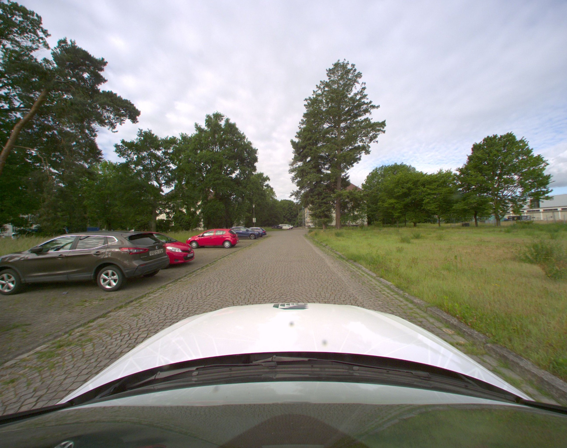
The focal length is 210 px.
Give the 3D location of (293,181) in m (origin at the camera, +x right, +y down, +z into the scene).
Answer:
(1.26, -8.28, 42.88)

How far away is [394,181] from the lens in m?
41.7

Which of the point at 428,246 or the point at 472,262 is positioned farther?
the point at 428,246

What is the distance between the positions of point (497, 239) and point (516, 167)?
20733 millimetres

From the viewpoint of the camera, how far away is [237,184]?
55.3 meters

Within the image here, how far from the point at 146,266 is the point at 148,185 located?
97.5 ft

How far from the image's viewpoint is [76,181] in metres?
22.7

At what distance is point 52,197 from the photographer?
19.7 metres

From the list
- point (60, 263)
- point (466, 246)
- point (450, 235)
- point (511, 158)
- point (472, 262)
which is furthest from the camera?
point (511, 158)

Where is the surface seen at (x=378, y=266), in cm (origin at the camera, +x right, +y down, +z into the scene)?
(301, 143, 701)

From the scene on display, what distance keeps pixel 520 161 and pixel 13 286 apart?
38.4 meters

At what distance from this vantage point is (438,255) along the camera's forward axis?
357 inches

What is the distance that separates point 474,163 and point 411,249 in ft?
85.0

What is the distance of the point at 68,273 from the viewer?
220 inches

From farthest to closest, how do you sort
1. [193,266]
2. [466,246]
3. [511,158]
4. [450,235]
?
[511,158], [450,235], [466,246], [193,266]

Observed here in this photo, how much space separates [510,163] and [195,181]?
2037 inches

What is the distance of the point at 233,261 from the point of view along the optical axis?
31.5ft

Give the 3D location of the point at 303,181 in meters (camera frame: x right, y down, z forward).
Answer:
(2.81, -7.23, 37.45)

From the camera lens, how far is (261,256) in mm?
11081

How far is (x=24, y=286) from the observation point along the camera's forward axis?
5.69 metres

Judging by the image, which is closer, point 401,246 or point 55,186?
point 401,246

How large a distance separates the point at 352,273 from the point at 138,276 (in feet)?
20.6
